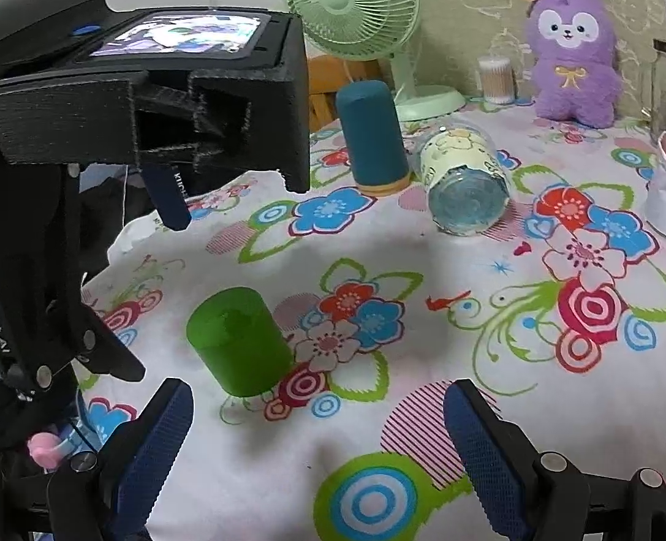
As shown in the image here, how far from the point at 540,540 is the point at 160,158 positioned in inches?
4.29

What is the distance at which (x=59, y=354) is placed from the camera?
3.80 inches

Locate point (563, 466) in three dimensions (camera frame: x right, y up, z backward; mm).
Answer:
(54, -44, -66)

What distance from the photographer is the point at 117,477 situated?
0.205 ft

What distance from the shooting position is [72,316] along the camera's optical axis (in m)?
0.104

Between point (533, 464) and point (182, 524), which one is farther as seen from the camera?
point (182, 524)

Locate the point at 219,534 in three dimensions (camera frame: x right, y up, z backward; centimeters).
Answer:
(-5.4, -12.7, -14.3)

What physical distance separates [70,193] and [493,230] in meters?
0.276

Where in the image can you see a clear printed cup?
[464,185]

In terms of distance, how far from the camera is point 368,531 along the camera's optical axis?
0.134 meters

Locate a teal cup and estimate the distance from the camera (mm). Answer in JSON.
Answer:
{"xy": [374, 142], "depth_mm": 338}

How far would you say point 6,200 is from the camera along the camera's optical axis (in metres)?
0.074

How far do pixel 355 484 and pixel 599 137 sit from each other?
477mm

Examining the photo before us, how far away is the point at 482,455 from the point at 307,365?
0.488ft

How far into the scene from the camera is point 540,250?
0.245 m

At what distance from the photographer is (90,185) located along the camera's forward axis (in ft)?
3.833

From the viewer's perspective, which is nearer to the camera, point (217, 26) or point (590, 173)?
point (217, 26)

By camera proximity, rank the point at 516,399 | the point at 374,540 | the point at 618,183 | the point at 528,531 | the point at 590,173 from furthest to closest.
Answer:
the point at 590,173 > the point at 618,183 > the point at 516,399 > the point at 374,540 > the point at 528,531

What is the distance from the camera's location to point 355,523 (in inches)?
5.43
